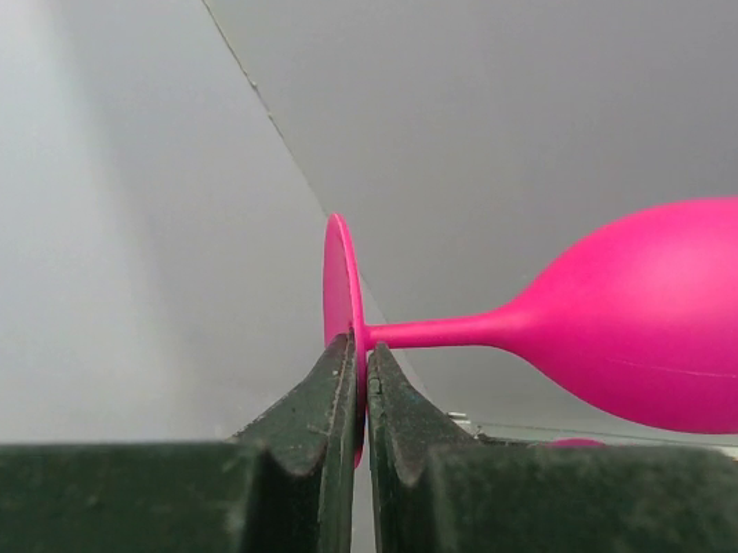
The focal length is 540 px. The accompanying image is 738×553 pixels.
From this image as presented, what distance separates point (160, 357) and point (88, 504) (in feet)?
1.222

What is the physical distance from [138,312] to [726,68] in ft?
1.402

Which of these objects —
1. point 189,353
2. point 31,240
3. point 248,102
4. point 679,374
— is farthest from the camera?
point 248,102

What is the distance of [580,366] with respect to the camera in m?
0.157

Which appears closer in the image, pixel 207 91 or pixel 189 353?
pixel 189 353

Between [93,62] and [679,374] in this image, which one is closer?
[679,374]

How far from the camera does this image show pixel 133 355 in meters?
0.360

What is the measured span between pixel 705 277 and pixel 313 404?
0.118m

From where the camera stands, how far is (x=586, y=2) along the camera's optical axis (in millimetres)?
355

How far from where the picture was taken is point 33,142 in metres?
0.315

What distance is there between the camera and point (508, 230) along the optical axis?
506 millimetres

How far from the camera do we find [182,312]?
0.397m

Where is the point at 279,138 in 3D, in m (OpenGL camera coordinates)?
(-0.083, 0.127, -0.500)

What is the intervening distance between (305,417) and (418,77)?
383mm

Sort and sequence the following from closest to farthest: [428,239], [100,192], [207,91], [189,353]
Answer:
[100,192] → [189,353] → [207,91] → [428,239]

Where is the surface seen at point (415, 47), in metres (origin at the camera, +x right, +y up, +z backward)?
(0.035, 0.172, -0.408)

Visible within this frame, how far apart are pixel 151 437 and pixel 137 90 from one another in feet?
0.788

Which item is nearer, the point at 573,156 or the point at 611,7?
the point at 611,7

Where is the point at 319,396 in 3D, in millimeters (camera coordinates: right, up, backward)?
(-9, -22, -99)

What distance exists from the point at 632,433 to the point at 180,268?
0.550m

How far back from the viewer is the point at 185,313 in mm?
399

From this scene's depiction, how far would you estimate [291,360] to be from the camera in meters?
0.499

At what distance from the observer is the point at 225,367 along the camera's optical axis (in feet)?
1.406
